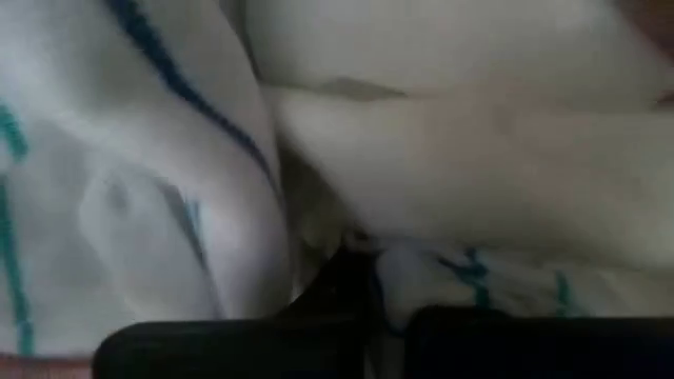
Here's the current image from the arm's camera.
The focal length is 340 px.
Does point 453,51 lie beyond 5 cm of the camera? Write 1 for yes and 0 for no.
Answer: 1
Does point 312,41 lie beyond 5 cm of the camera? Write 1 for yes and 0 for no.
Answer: 1
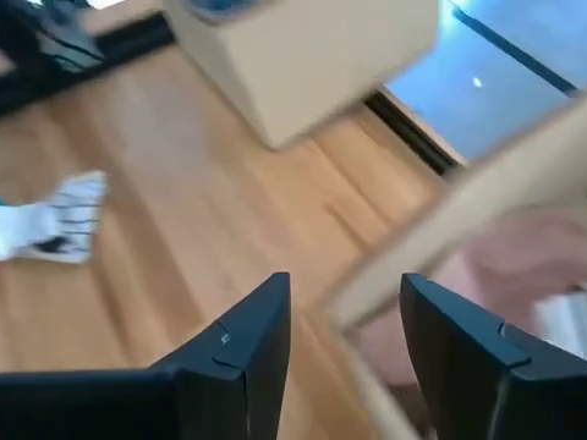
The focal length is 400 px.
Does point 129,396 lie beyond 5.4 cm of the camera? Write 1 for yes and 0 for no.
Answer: 0
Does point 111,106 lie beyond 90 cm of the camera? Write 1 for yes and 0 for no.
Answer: 0
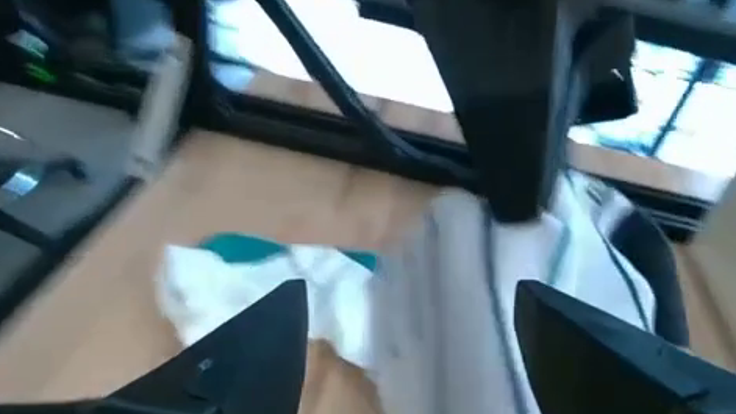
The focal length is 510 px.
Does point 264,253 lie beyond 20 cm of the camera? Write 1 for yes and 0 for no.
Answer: 1
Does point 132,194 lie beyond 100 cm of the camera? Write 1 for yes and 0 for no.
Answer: 0
